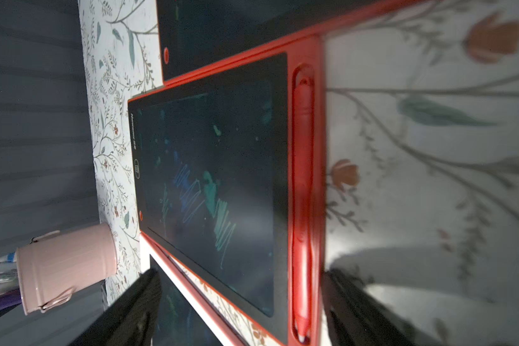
How far ahead, along the approach direction, is the pink marker cup at x=66, y=266 from the gripper fingers? Answer in a sentence.
The forward offset of the pink marker cup at x=66, y=266 from the gripper's fingertips along the approach axis is 15cm.
To get the tool pointing straight at the red stylus at x=302, y=187, which way do I go and by how much? Answer in a sentence.
Lining up the fingers on the red stylus at x=302, y=187 means moving them 2cm right and 4cm up.
Relative to the gripper's current aim, how far over and up or down is the red-framed writing tablet at x=213, y=171? Answer in a sentence.
The alignment correction needed for the red-framed writing tablet at x=213, y=171 in the end effector's frame is 2cm left and 2cm up.
